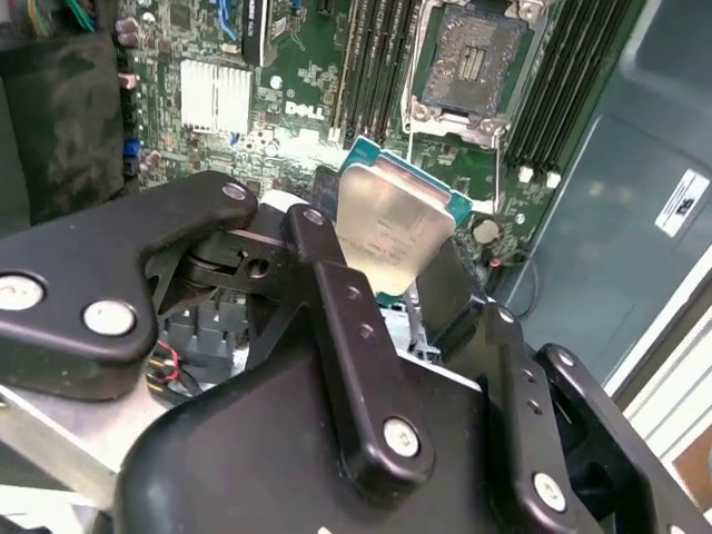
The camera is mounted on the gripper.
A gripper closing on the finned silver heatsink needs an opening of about 4 centimetres.
